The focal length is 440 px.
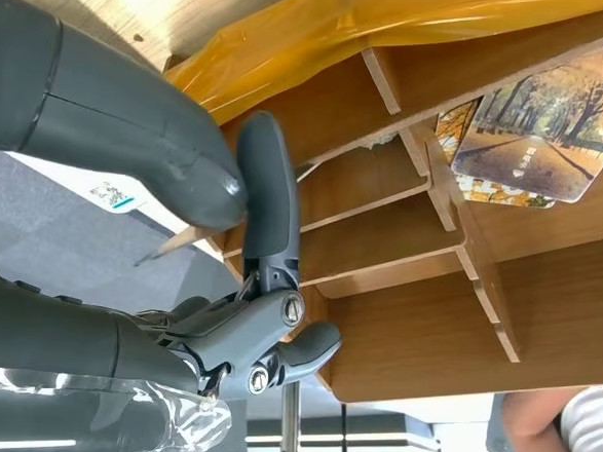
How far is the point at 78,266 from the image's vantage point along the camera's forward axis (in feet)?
7.528

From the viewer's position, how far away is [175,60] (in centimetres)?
22.1

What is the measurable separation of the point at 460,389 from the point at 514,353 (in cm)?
3.1

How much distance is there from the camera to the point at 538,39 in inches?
5.29

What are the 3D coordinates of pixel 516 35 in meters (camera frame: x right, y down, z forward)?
(0.063, -0.056, 0.139)

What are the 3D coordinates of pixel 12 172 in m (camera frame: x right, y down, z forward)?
(-1.157, -0.218, 1.644)

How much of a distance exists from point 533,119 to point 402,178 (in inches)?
2.46

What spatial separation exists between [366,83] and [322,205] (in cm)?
5.0

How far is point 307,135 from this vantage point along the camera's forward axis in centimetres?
17.3

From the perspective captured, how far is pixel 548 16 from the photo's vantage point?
0.419ft

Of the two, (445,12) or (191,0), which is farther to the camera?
(191,0)

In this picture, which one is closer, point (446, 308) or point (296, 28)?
point (296, 28)

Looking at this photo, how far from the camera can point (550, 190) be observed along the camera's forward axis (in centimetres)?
20.3

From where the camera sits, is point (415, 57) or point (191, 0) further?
point (191, 0)

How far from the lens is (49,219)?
75.52 inches

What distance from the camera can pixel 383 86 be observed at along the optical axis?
0.481ft
